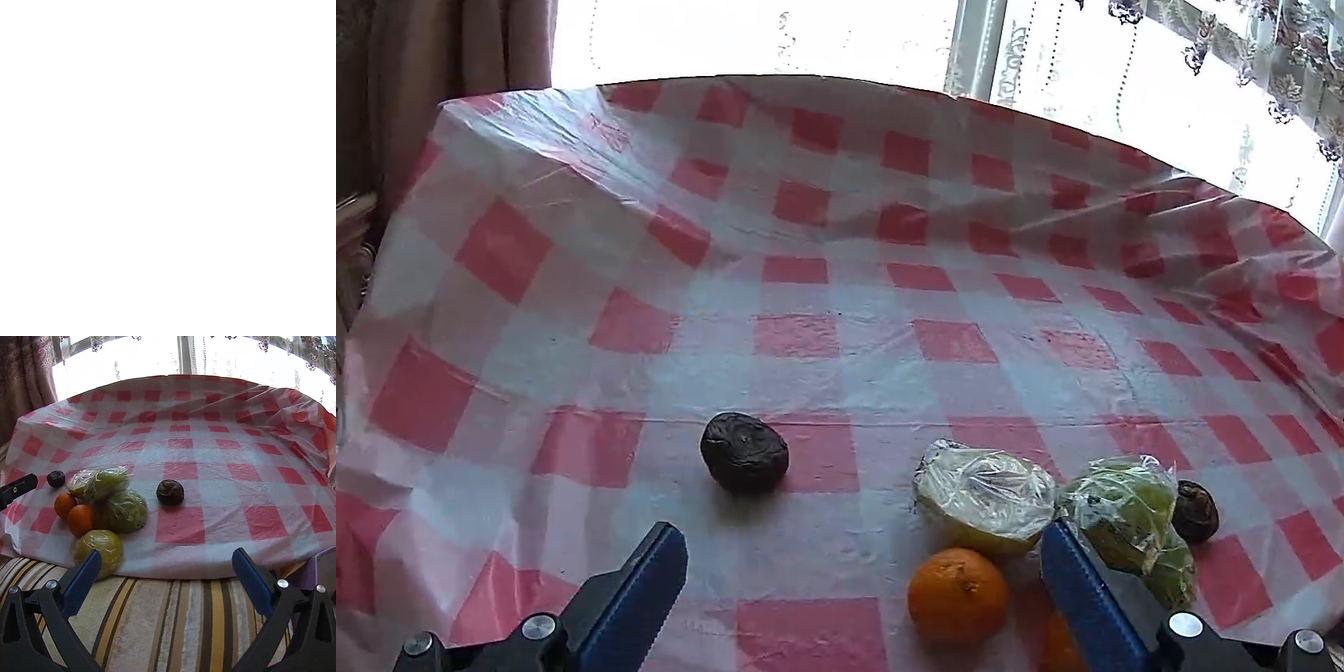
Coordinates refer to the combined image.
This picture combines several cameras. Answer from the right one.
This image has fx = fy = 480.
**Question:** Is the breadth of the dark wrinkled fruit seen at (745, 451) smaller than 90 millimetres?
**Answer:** Yes.

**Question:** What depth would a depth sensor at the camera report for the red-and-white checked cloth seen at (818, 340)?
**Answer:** Approx. 326 millimetres.

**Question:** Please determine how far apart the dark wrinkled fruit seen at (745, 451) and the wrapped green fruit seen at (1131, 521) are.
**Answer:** Approx. 165 millimetres.

